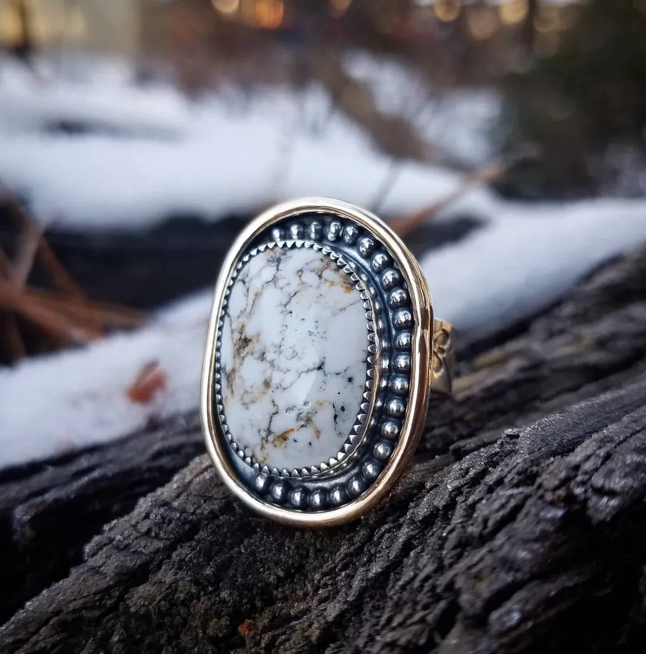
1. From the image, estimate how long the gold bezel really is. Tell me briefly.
About 1.2 inches, I think.
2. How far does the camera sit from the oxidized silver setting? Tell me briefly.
3.5 inches from the camera.
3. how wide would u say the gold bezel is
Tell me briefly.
I'd estimate 0.8 inches.
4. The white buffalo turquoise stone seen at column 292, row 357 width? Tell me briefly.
That'd be about 0.5 inches.
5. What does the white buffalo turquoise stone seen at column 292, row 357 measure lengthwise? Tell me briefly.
Maybe 0.8 inches.
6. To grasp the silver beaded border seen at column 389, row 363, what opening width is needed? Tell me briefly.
Around 0.7 inches, I'd say.
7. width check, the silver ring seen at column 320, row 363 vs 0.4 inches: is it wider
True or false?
true
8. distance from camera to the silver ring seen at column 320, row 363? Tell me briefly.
Close to 3.5 inches.
